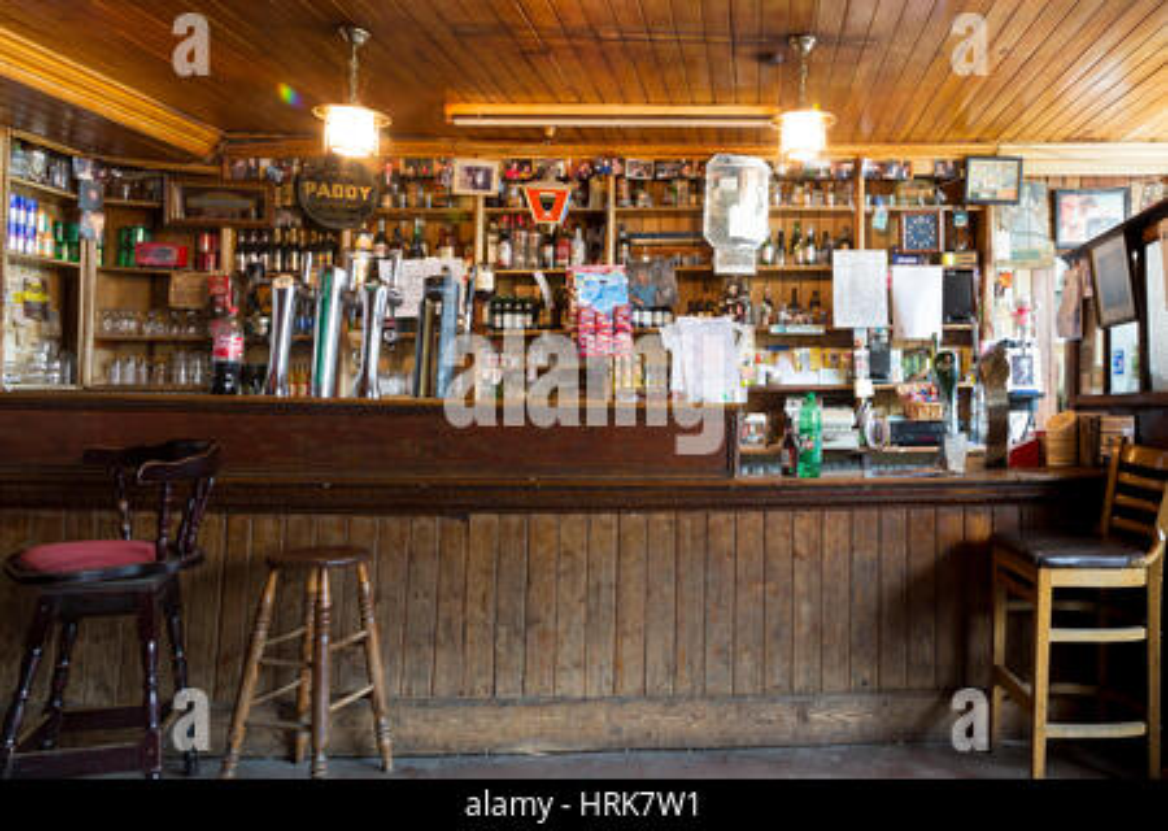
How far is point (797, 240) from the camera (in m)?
5.52
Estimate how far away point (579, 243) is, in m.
5.45
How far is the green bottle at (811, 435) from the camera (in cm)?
279.5
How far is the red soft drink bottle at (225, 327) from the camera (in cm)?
265.0
